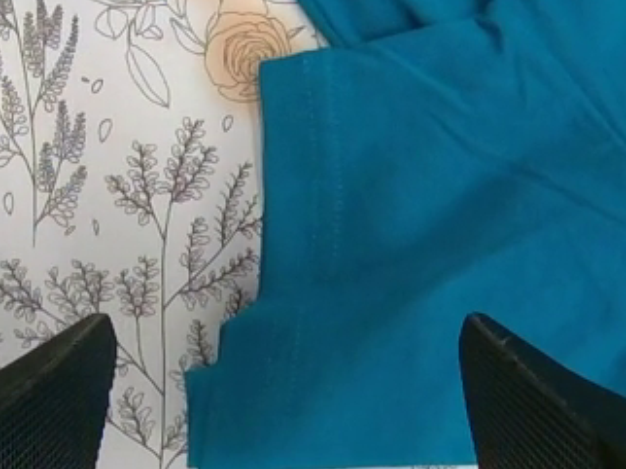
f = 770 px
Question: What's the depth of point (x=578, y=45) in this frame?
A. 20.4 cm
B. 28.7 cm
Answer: A

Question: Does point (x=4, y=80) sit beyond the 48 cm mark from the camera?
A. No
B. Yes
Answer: A

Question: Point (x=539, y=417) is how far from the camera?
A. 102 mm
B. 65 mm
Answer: A

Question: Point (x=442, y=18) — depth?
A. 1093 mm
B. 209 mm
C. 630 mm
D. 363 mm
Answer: B

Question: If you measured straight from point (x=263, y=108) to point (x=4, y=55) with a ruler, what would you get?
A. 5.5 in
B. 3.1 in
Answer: B

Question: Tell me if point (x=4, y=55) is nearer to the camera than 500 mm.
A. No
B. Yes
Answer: B

